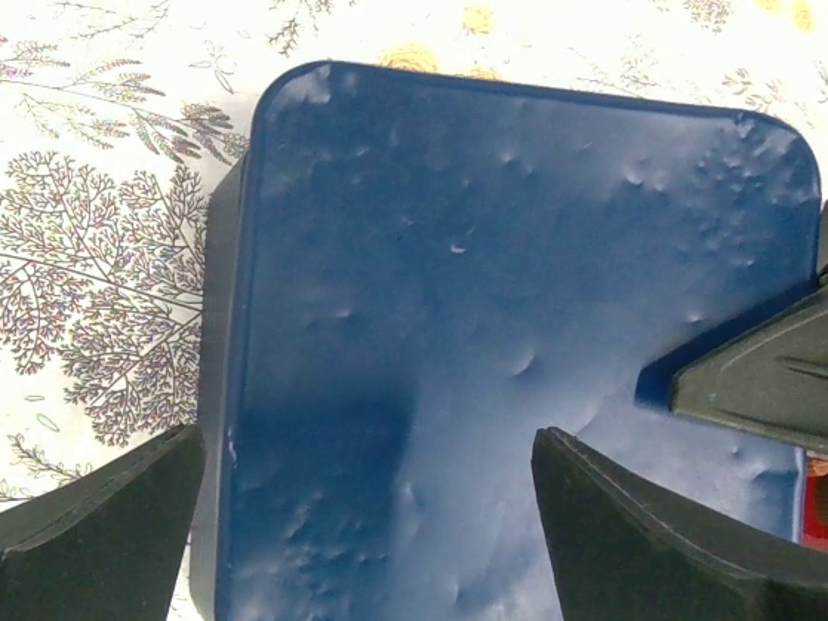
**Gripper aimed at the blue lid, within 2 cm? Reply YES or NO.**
NO.

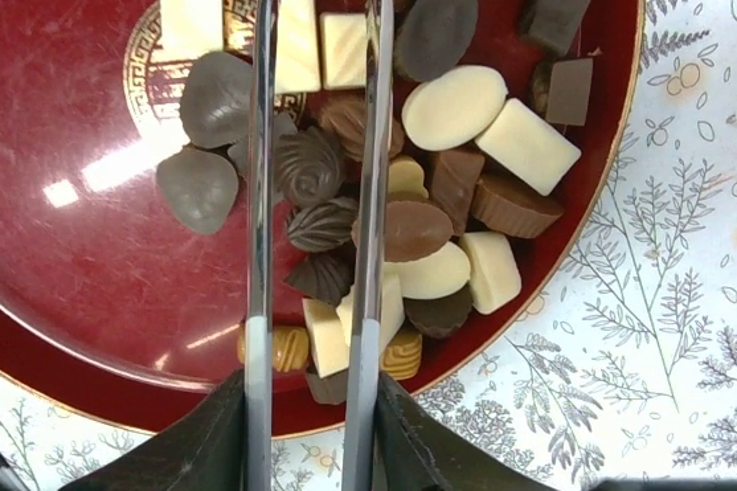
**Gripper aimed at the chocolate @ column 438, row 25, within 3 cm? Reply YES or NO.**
NO.

